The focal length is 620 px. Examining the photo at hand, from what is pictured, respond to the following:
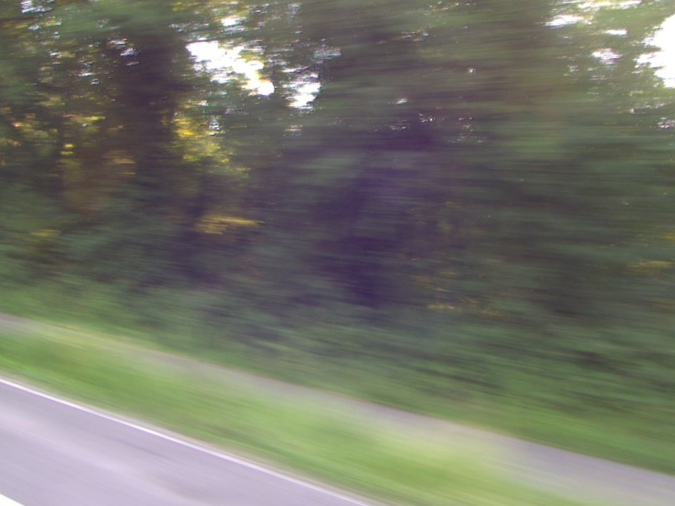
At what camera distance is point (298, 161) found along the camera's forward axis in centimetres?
1021

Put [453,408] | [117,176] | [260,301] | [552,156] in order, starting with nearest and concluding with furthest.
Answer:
[552,156] < [453,408] < [260,301] < [117,176]

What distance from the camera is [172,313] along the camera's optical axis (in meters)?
12.7

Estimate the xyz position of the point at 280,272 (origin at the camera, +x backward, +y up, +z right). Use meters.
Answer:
(-11.61, -0.35, -1.08)

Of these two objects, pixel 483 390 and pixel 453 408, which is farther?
pixel 483 390

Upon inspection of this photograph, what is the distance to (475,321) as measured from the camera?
9.94 metres

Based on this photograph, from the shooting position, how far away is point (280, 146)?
10572 mm

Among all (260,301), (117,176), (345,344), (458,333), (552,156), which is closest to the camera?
(552,156)

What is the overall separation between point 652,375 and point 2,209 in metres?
16.3

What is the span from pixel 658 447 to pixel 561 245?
105 inches

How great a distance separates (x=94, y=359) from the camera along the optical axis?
23.1 ft

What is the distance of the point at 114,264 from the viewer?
14.6 meters

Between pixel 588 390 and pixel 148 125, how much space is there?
38.7ft

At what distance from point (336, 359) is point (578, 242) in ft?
14.0

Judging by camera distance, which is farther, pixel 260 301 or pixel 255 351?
pixel 260 301

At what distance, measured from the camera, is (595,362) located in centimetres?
937

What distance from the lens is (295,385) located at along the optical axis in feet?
30.5

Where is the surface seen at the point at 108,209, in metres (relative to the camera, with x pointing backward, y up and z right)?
(-15.87, 1.09, -5.94)

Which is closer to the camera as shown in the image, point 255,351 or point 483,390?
point 483,390

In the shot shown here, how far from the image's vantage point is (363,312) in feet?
39.6

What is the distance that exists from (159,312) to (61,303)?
8.68 feet

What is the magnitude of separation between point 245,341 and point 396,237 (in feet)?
11.4

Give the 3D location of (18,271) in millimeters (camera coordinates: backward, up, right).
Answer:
(-15601, -461, -8190)
